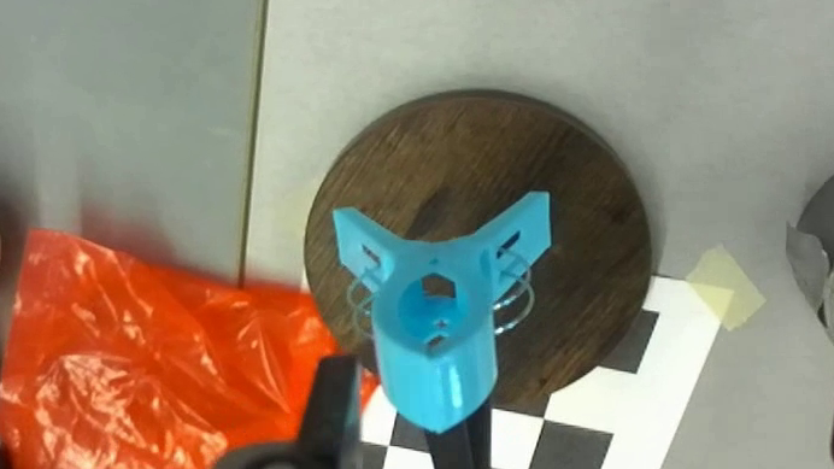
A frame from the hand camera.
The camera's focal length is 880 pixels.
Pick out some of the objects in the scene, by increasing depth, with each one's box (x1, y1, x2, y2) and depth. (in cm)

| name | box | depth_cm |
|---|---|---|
| blue plastic part | [333, 192, 552, 432] | 24.0 |
| round wooden board | [304, 90, 652, 408] | 40.7 |
| yellow sticky note | [686, 246, 765, 330] | 43.3 |

